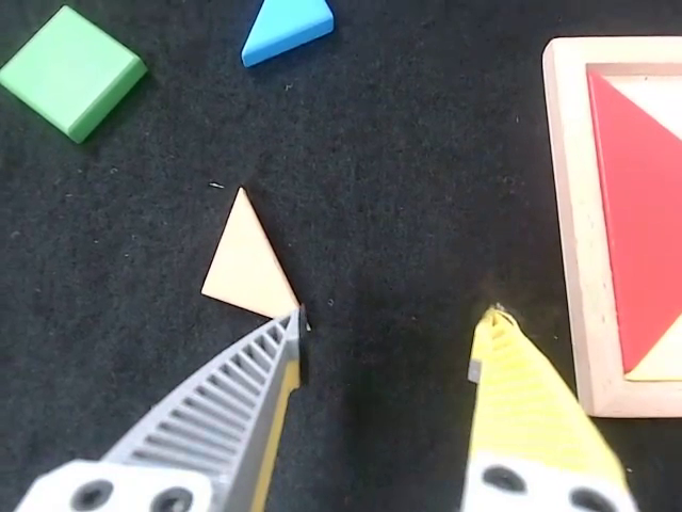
So is the pale yellow triangle at (247, 261) further from the camera than 12cm, would you say? Return a boolean. -> True
What's the distance from my viewpoint to the spot at pixel (567, 310)? -> Approximately 14.8cm.
How much further from the lens than the spot at pixel (591, 454) is the spot at pixel (513, 54)? -> Approximately 8.8cm.
